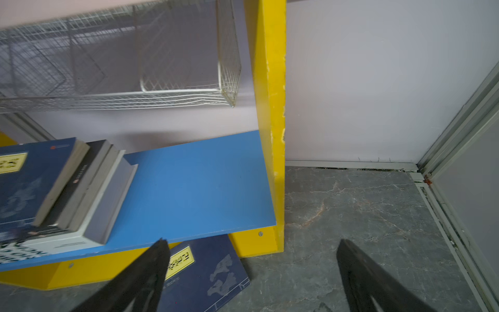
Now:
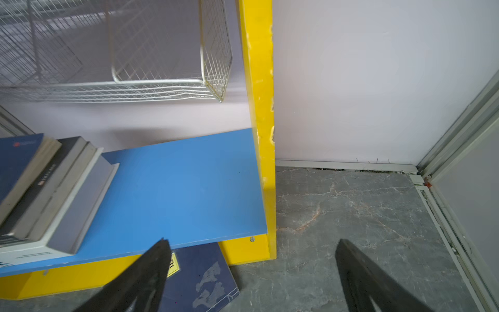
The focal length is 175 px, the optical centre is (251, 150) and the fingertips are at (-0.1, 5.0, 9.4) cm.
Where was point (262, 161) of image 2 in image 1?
[274, 158]
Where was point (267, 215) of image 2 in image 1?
[275, 207]
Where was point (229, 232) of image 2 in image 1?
[240, 224]
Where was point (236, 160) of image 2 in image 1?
[245, 159]
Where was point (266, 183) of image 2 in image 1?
[276, 177]
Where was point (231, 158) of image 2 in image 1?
[241, 158]
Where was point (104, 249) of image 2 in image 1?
[130, 240]
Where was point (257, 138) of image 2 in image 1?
[270, 139]
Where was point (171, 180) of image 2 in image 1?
[187, 178]
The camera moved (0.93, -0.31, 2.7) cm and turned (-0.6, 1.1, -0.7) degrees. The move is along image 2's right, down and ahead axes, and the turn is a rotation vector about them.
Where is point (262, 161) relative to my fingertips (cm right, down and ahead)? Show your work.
Match in image 1: (274, 158)
Lens distortion: small
Corrected for the turn = (274, 158) rotated by (0.6, -1.1, 0.7) degrees = (270, 156)
Parallax in x = 270 - 262 = 8 px, too small to triangulate
Depth by eye ≈ 13.8 cm
Right of the camera = (x - centre x) * depth / focal length = (262 - 251) * 13.8 / 175 = 0.9 cm
Down from the camera = (y - centre y) * depth / focal length = (161 - 150) * 13.8 / 175 = 0.9 cm
Offset = (right, down, depth) - fingertips = (0.9, 0.9, 13.8) - (-0.1, 5.0, 9.4) = (1.0, -4.1, 4.4) cm
Between the fingers? no
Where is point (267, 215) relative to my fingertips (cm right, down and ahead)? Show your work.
Match in image 1: (275, 207)
Lens distortion: small
Corrected for the turn = (275, 207) rotated by (0.6, -1.1, 0.7) degrees = (271, 205)
Parallax in y = 205 - 215 = -10 px
Pixels from centre = 205 - 150 = 55 px
Depth = (focal length * move down - pixels from centre * move ahead) / parallax = (175 * (-0.31) - 55 * 2.7) / (-10) = (-54.25 - 148.5) / (-10) = -202.75 / (-10) = 20.3 cm
Right of the camera ≈ 1.7 cm
Down from the camera ≈ 7.0 cm
Offset = (right, down, depth) - fingertips = (1.7, 7.0, 20.3) - (-0.1, 5.0, 9.4) = (1.8, 2.0, 10.9) cm
Between the fingers? no
